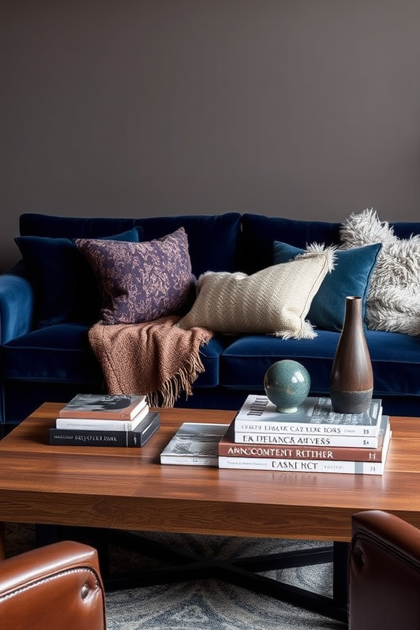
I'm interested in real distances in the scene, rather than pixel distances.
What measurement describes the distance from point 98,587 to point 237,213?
2.89 metres

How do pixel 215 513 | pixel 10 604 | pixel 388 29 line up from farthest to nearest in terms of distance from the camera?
1. pixel 388 29
2. pixel 215 513
3. pixel 10 604

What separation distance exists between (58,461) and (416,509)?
0.92 meters

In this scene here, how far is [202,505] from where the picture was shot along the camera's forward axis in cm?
218

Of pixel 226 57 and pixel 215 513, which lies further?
pixel 226 57

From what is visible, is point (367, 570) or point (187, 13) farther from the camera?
point (187, 13)

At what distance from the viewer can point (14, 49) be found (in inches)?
186

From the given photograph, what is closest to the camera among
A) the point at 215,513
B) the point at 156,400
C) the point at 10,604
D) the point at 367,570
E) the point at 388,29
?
the point at 10,604

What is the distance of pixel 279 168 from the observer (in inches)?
181

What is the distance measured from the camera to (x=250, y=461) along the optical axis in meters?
2.35

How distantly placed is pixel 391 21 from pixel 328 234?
3.71 feet

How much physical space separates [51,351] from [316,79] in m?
1.87

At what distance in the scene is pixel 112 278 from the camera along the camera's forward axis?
3.83 m

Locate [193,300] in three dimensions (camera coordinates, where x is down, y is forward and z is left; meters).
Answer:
(-0.06, 3.98, 0.07)

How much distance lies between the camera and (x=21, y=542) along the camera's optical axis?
2.85 metres

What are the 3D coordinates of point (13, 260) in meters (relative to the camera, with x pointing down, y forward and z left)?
(-0.28, 4.92, 1.00)

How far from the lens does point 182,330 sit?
3665 millimetres

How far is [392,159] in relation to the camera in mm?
4493

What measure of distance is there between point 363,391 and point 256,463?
33 cm

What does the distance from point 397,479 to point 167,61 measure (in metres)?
2.92

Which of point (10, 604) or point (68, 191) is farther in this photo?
point (68, 191)

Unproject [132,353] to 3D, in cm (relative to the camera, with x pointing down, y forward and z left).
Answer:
(14, 361, 29)

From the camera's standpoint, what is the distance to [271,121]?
458cm
